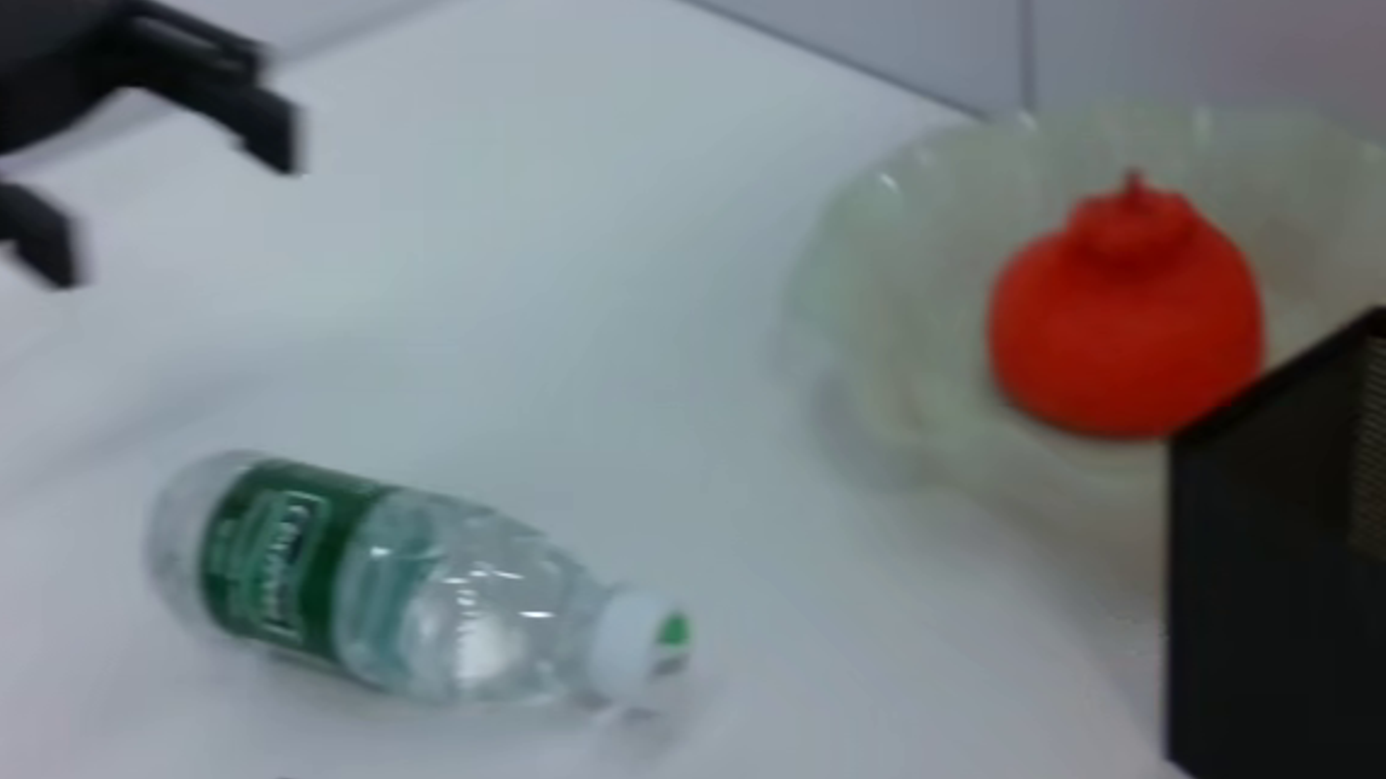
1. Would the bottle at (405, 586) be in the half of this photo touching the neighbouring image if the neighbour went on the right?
no
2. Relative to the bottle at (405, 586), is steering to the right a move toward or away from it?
away from
